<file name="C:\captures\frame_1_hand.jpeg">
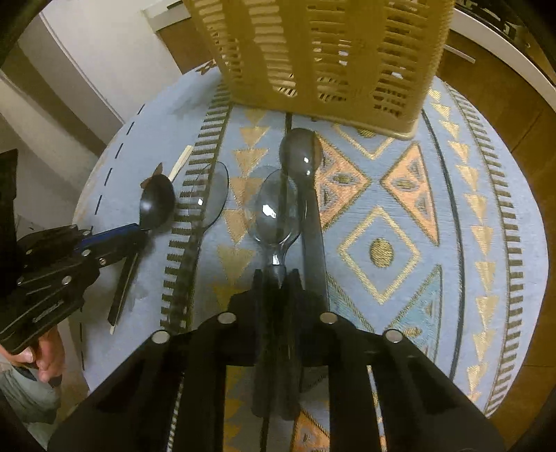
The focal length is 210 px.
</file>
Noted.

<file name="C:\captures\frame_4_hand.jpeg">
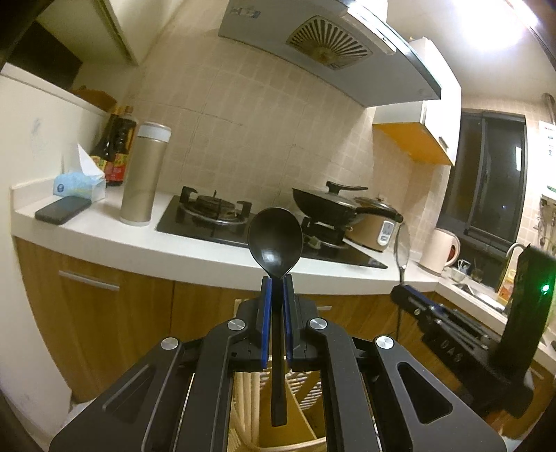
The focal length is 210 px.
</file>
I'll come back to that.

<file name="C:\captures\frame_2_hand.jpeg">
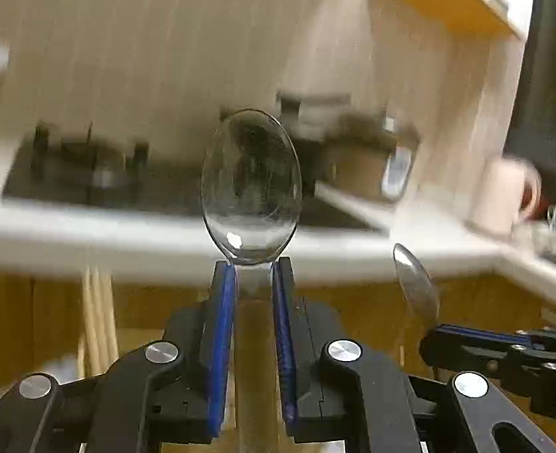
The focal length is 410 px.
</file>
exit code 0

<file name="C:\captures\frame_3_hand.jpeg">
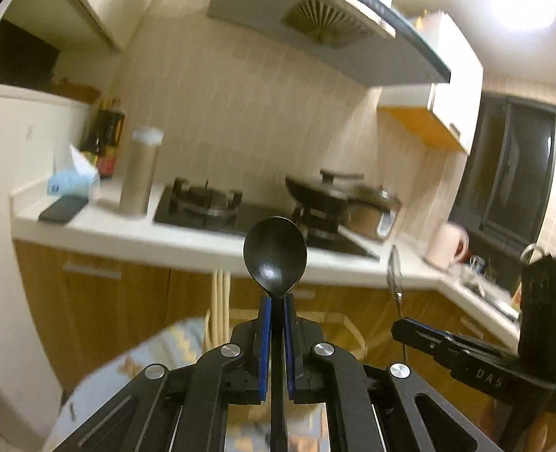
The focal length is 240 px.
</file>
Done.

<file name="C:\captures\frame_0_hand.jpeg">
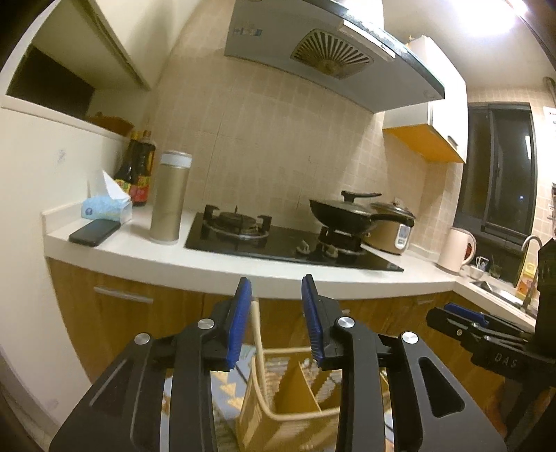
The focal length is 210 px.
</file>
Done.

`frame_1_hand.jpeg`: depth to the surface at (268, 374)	11.1cm
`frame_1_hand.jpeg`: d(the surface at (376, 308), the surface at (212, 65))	35.4cm
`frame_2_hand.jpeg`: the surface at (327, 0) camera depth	111.0cm
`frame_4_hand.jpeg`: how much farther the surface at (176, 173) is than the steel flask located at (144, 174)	45.2cm
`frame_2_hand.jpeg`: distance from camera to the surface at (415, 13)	129.9cm
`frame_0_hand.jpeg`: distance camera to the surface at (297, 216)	105.1cm
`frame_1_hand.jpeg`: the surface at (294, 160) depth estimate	15.5cm
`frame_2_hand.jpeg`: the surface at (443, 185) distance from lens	152.0cm
